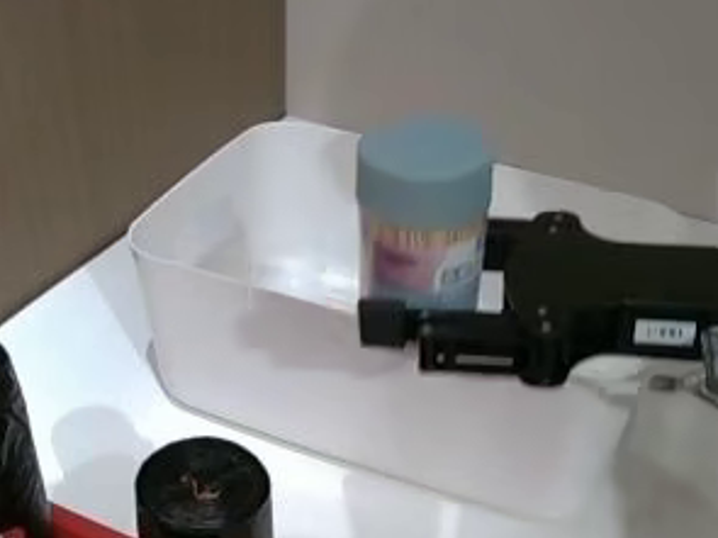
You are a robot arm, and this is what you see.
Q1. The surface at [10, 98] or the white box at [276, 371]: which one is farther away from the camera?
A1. I think the surface at [10, 98].

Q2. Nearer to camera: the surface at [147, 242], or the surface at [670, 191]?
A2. Should be the surface at [147, 242].

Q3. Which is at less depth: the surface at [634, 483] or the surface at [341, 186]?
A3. The nearer one is the surface at [634, 483].

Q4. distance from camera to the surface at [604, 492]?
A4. I'd say 546 mm.

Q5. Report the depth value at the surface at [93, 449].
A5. Maybe 565 mm.

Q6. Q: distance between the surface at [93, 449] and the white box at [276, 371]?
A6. I get 127 mm.

